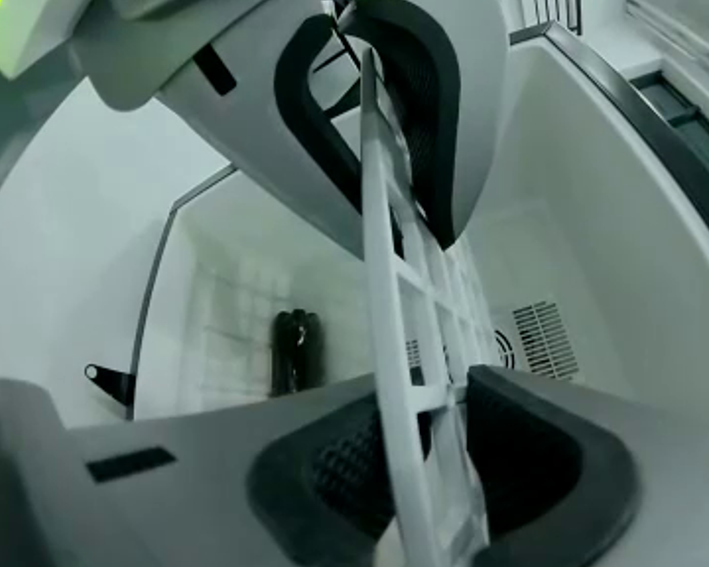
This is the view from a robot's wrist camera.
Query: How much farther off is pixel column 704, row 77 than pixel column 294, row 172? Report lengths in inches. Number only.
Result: 50.2
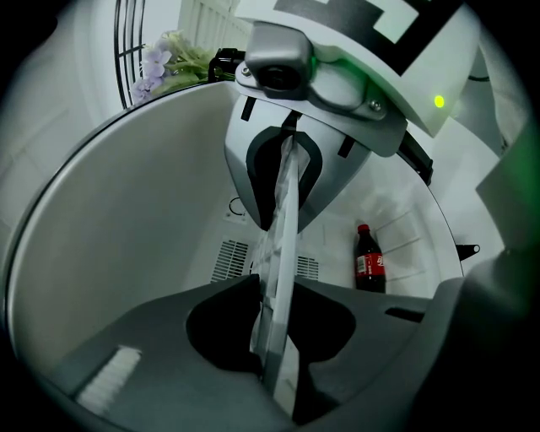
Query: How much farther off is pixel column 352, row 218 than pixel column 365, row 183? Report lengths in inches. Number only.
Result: 3.2
